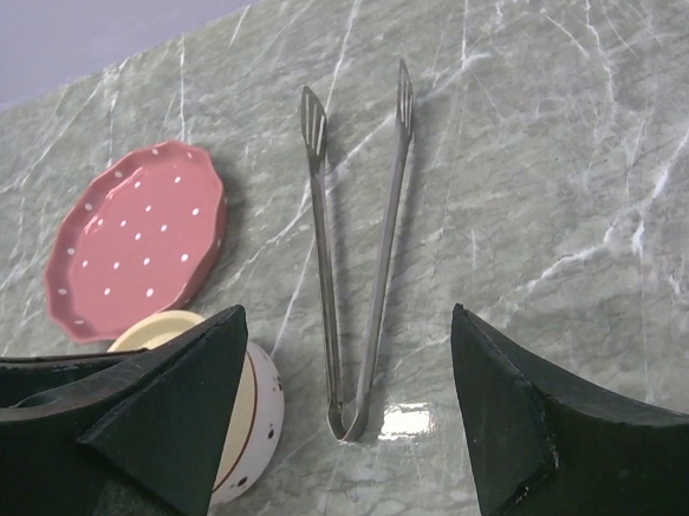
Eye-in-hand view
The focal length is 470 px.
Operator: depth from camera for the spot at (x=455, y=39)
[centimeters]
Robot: 38.7
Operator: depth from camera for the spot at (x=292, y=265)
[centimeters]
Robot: 35.7
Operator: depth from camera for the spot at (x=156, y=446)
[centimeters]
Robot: 8.8
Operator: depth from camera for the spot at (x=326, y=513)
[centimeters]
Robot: 27.2
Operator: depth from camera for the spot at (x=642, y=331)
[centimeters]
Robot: 24.5
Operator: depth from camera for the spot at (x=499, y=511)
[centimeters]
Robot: 9.4
